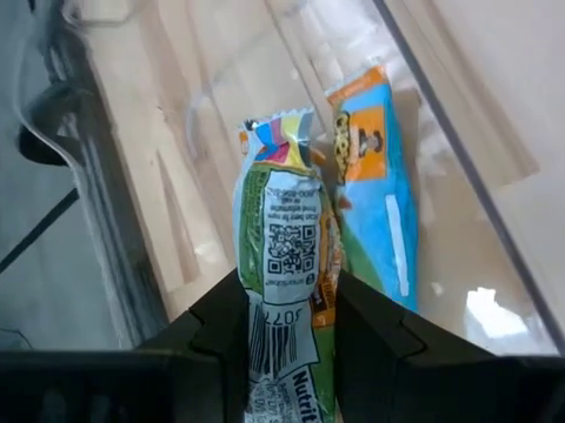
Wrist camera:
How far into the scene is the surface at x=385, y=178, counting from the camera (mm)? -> Approximately 163 millimetres.
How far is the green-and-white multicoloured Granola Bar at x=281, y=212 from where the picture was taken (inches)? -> Approximately 3.0 inches.
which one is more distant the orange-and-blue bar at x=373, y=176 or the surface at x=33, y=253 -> The surface at x=33, y=253.
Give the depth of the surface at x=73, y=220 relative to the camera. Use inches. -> Approximately 70.1 inches.
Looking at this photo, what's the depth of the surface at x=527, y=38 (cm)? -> Approximately 15.4 centimetres.
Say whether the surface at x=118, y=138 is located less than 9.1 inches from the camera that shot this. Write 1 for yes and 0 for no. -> 0
